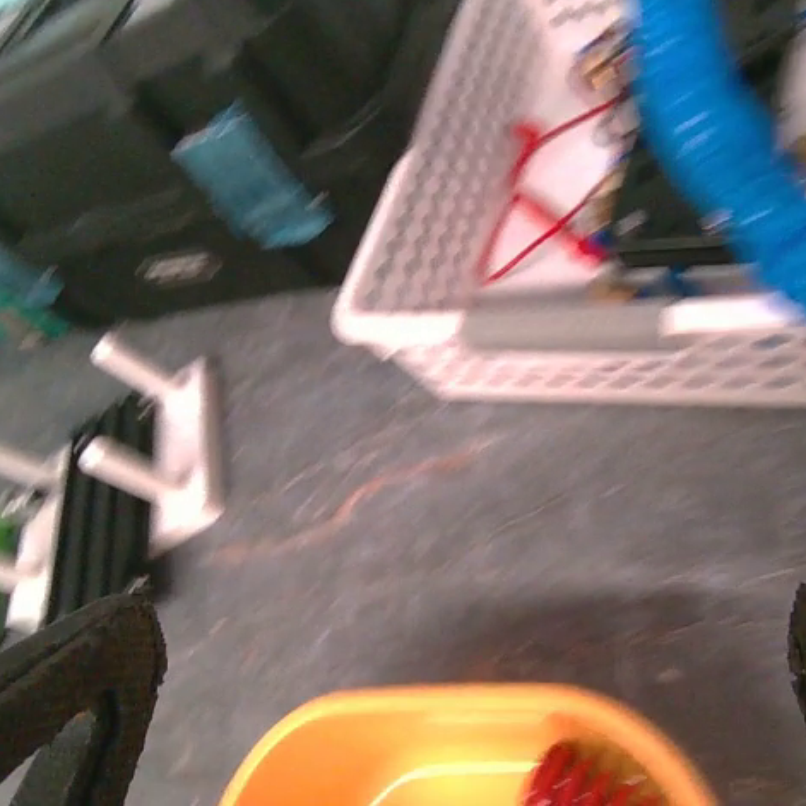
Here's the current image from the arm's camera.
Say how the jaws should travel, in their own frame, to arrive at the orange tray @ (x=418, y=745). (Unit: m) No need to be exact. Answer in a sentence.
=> Seen from the gripper's frame, the fingertips reach the orange tray @ (x=418, y=745) by moving 0.01 m to the left, 0.15 m down and 0.09 m forward.
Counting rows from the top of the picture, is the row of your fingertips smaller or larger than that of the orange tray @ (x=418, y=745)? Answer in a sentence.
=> The row number is smaller for the fingertips.
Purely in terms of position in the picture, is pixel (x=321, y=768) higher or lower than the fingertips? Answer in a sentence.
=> Pixel (x=321, y=768) is lower in the picture.
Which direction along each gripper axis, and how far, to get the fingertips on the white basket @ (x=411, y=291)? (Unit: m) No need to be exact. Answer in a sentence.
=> Using the gripper's own axes, the move from the fingertips to the white basket @ (x=411, y=291) is 0.02 m to the left, 0.03 m down and 0.23 m forward.
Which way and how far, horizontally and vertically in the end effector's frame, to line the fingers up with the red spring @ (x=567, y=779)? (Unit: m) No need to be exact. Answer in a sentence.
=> The sideways and vertical offset from the gripper's axis to the red spring @ (x=567, y=779) is 0.03 m to the right and 0.13 m down.
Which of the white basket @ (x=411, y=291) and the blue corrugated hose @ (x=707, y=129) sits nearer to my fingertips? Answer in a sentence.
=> Weighing the white basket @ (x=411, y=291) against the blue corrugated hose @ (x=707, y=129), the one closer to the hand is the blue corrugated hose.
